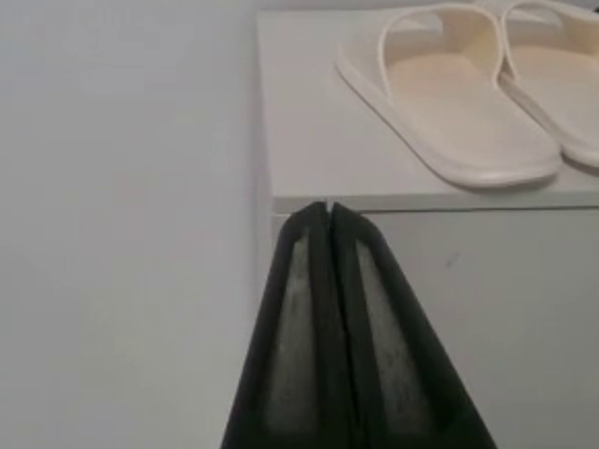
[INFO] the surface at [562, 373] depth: 0.36 m
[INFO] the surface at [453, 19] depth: 0.36 m
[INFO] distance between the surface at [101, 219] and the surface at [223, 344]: 0.18 m
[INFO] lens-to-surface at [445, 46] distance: 0.37 m
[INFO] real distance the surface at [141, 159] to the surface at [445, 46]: 0.26 m
